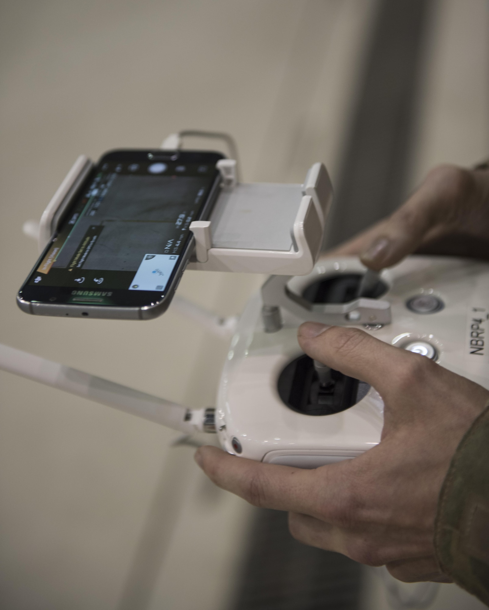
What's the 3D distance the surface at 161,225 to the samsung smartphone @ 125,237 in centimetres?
about 2.0 cm
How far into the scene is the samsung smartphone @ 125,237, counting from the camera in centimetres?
about 45.4 cm
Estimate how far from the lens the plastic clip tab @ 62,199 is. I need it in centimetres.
about 47.7 cm
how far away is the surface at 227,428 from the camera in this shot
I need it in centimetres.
about 46.5 cm
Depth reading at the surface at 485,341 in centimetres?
about 47.2 cm
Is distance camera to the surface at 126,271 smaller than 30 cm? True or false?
false
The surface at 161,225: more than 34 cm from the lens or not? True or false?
true
